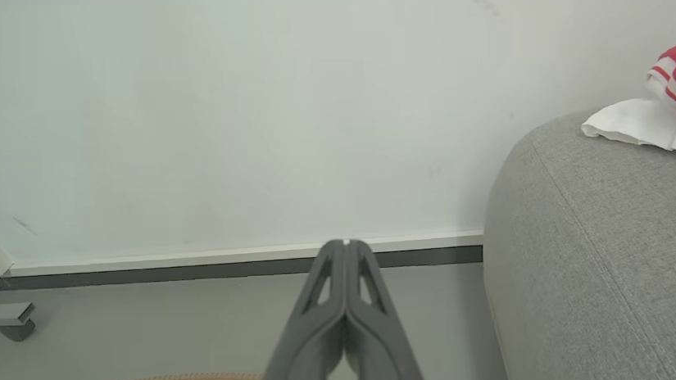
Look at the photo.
Query: What distance separates the surface at (269, 133) from the camera?
Result: 63.8 cm
Query: What's the camera's distance to the surface at (575, 80)?
Result: 53.8 cm
Query: For the surface at (76, 236) and the surface at (591, 182), how much farther from the camera is the first?
Result: 48.9 cm
Query: Tell which is farther away: the surface at (148, 308) or the surface at (602, 36).
Result: The surface at (148, 308)
Query: How far away from the viewer does the surface at (329, 151) sit?
Result: 64.1 cm
